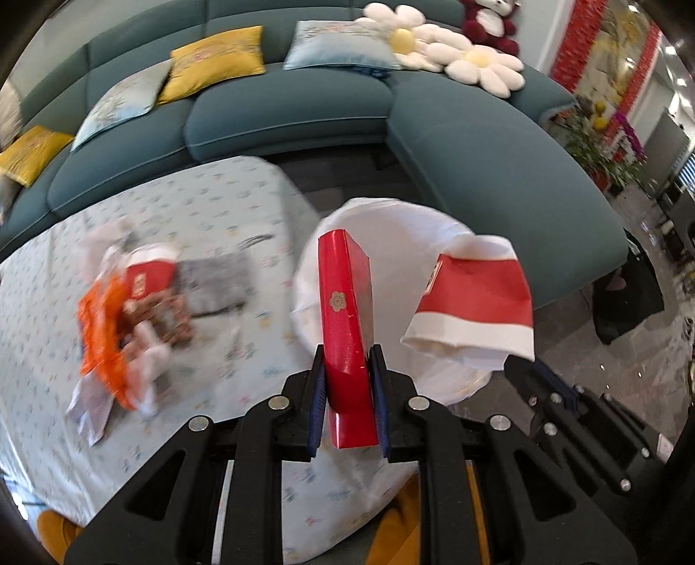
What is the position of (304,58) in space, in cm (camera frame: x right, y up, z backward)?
(-16.2, 82.3, -71.7)

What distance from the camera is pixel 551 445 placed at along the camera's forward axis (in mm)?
66

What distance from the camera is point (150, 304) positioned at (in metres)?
0.221

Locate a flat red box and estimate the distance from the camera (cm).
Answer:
[348, 313], 11.3 cm

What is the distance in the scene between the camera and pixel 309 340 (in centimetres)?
23.5

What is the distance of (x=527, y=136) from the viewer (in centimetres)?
65.9

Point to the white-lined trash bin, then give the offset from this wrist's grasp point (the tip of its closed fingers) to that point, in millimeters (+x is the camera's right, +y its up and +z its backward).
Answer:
(391, 222), offset (58, 116, -221)

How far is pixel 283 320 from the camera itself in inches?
10.65

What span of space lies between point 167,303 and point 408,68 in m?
1.263

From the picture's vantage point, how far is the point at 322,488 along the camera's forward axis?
192 mm

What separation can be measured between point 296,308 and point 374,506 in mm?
223

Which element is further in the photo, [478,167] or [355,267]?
[478,167]

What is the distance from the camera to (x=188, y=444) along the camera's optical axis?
2.09 inches

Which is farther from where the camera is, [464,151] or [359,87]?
[359,87]

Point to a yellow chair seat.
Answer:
[52,528]

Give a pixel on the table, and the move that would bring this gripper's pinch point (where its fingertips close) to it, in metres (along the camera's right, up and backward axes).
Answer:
(209, 209), offset (-0.204, 0.142, -0.213)

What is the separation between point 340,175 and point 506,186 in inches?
27.63

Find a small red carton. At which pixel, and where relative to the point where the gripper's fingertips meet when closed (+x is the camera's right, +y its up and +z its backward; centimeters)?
(148, 278), offset (-23.3, 3.9, -11.9)

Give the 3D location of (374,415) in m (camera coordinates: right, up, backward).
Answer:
(0.011, -0.053, -0.098)

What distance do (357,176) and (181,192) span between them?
2.661 feet

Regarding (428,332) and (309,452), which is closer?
(309,452)

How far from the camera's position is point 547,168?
57.1cm
